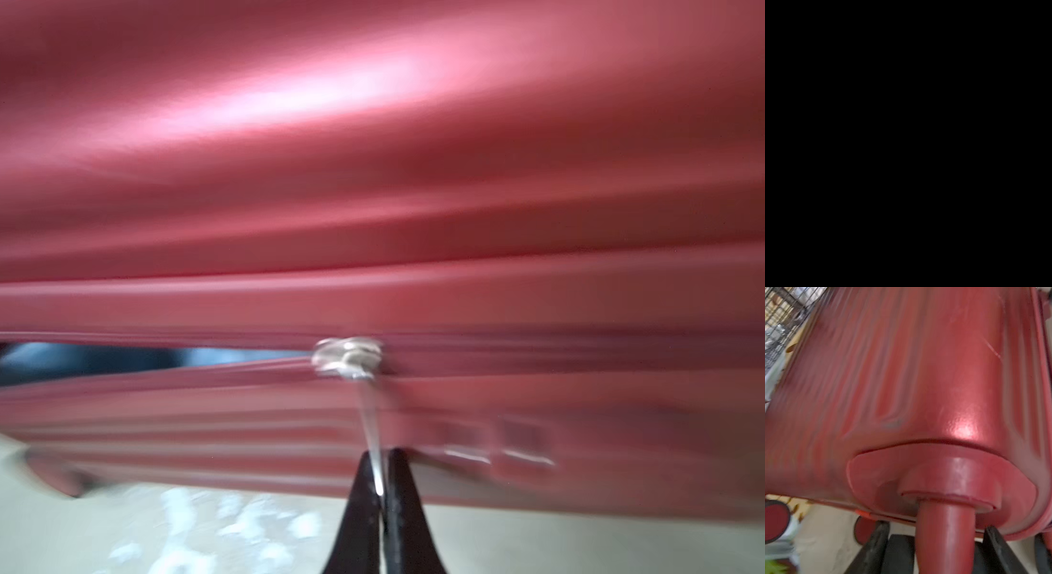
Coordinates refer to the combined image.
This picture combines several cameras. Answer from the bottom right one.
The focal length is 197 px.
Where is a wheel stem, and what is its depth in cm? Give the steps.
Location: (944, 559)
Edge pixels: (916, 552), (973, 554)
Size in pixels = √((973 − 916)² + (554 − 552)²) = 57 px
Actual size ≈ 1.8 cm
Depth = focal length × actual size / size in pixels = 197 × 1.8 / 57 = 6.2 cm
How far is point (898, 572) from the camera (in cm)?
6.5
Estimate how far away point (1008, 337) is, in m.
0.09
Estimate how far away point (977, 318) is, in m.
0.08
